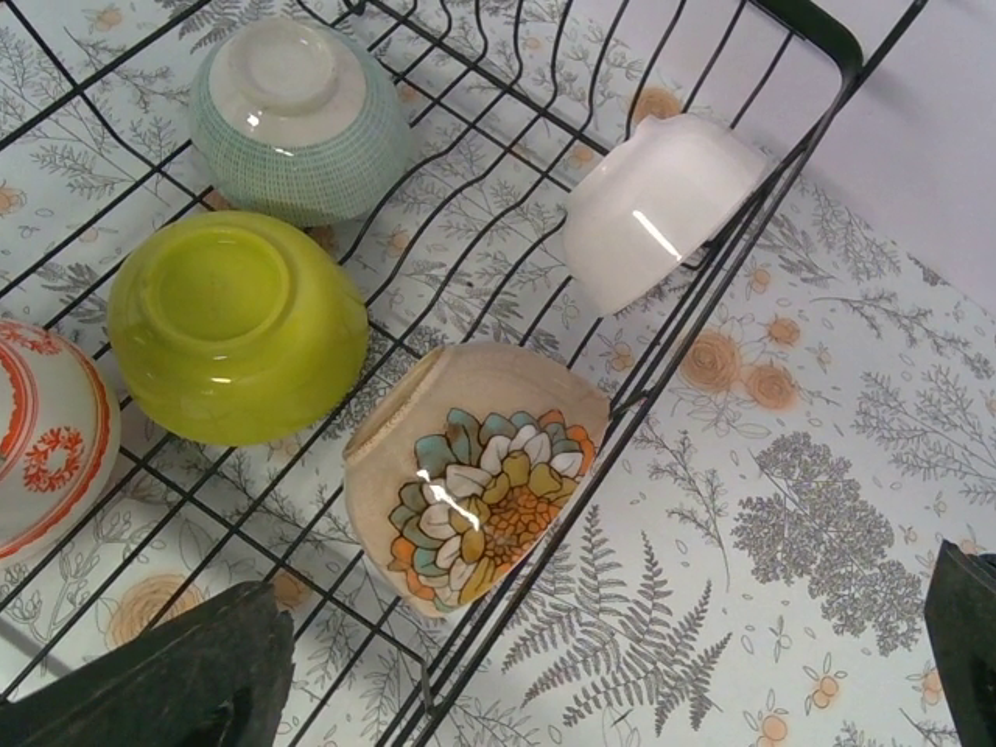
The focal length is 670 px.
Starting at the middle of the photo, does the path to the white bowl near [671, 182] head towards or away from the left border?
Away from

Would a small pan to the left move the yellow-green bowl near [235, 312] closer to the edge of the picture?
No

